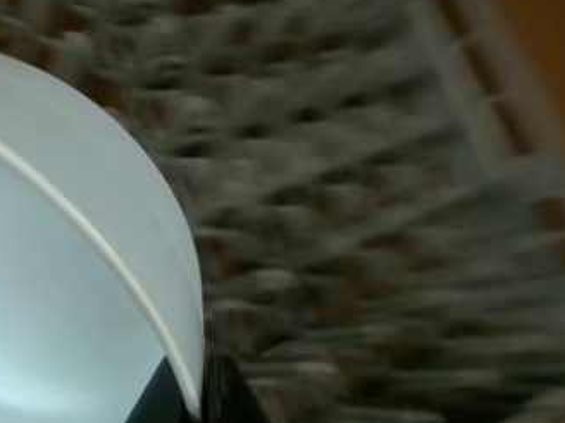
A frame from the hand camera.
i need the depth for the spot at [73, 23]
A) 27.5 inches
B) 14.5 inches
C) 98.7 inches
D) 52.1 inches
B
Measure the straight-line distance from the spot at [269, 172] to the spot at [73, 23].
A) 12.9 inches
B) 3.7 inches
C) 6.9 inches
C
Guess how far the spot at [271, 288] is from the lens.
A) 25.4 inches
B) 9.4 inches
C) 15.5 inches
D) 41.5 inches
C
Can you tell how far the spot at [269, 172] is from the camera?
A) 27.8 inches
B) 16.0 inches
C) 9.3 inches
B
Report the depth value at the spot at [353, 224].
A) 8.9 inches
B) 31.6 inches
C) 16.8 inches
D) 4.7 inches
C
